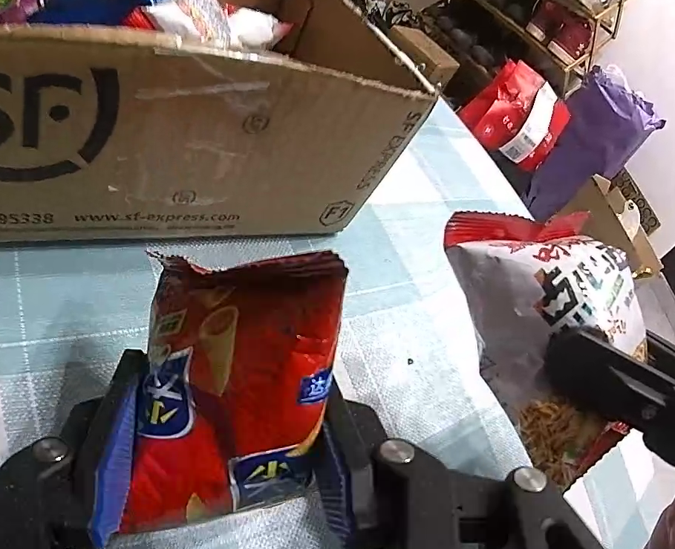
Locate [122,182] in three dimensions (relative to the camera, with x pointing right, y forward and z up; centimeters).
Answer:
(-7.6, 14.8, 3.3)

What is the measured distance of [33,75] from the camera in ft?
0.317

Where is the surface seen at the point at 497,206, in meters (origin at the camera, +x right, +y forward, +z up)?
(0.139, 0.371, 0.055)

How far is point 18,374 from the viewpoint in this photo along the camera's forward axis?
12.8cm

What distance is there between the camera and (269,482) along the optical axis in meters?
0.092

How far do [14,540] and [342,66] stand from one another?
0.792ft

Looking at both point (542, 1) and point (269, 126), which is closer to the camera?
point (269, 126)

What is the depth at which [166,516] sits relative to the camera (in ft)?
0.276

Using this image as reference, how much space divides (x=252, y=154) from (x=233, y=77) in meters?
0.038

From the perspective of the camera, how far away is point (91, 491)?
62mm

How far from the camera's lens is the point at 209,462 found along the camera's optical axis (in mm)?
89

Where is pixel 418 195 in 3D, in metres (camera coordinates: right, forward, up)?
(0.058, 0.314, 0.054)

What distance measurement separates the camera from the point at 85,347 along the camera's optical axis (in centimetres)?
14.8

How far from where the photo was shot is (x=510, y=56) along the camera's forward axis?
145.2 centimetres

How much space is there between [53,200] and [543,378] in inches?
7.10

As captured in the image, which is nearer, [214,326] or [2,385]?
[214,326]

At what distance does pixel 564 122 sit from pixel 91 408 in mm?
1126

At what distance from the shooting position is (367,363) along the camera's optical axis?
211 millimetres

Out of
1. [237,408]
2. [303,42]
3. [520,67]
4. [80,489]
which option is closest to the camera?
[80,489]

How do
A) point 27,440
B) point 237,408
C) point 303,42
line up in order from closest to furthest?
point 237,408
point 27,440
point 303,42

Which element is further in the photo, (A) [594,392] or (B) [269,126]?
(B) [269,126]

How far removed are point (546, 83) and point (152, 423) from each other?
1.100m

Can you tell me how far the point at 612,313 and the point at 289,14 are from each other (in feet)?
0.783
